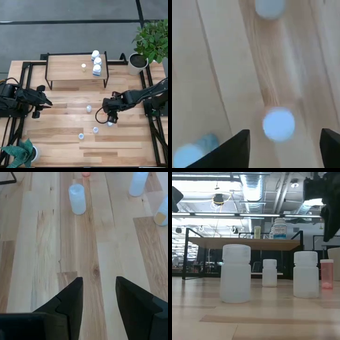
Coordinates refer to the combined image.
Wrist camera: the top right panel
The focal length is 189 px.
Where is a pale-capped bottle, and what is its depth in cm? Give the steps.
Pixel: (278, 124)
Opposite edges: (262, 124), (295, 124)
Size in the image = 295 - 262 = 33 px
Physical size: about 2.7 cm
Distance = focal length * physical size / size in the image = 189 * 2.7 / 33 = 15.5 cm
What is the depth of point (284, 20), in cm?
21.4
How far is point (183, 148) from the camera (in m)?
0.153
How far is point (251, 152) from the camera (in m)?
0.218
